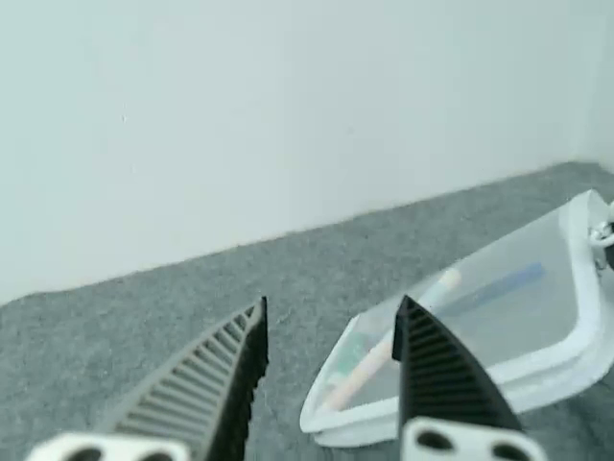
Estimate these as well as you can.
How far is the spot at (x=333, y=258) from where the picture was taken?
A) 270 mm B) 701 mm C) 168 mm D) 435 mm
D
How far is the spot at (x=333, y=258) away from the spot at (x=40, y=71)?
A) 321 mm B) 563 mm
A
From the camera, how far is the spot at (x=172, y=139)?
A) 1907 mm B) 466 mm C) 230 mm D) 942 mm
B
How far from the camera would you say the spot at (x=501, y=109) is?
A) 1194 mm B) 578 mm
B
